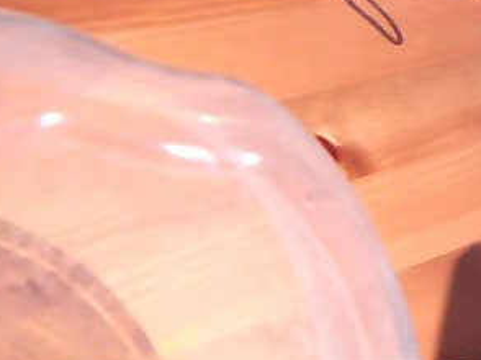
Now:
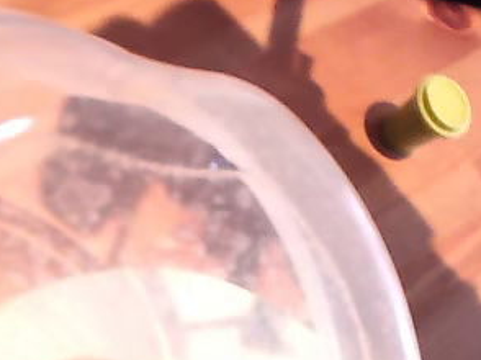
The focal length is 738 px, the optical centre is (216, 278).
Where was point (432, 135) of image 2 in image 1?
out of view
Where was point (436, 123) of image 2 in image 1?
out of view
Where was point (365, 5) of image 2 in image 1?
out of view
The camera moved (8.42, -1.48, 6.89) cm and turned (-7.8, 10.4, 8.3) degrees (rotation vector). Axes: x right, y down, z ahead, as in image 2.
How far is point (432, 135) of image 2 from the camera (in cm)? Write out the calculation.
Match in image 1: out of view, so can't triangulate
Depth ≈ 33.3 cm
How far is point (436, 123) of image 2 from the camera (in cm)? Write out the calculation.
Match in image 1: out of view, so can't triangulate
Depth ≈ 32.9 cm
